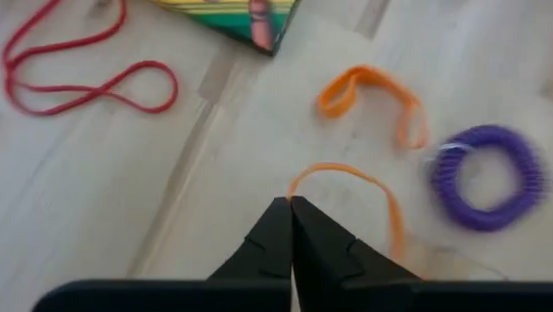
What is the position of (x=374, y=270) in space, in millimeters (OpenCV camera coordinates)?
(18, 21, 62)

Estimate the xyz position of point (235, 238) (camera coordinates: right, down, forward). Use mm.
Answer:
(-19, 37, 149)

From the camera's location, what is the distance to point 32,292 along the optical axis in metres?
0.136

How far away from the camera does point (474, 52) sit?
0.174 metres

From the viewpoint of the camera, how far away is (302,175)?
0.155m

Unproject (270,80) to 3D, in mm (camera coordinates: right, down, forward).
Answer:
(-3, -37, 160)

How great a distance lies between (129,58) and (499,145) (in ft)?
0.602

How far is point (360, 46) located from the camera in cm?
16.8

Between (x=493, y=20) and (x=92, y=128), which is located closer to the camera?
(x=92, y=128)

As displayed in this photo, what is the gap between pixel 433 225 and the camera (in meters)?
0.159

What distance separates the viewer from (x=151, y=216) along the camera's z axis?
146 mm

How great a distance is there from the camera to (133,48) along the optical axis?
0.506ft

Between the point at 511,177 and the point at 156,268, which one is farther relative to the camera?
the point at 511,177

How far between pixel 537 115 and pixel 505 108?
0.056 ft

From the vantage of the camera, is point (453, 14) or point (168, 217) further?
point (453, 14)

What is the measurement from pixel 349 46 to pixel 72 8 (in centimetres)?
13.7

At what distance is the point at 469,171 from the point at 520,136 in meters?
0.030

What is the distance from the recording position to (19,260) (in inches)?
5.40

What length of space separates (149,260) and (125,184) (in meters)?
0.035

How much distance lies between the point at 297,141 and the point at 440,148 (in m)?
0.069

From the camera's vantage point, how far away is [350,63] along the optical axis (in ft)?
0.544
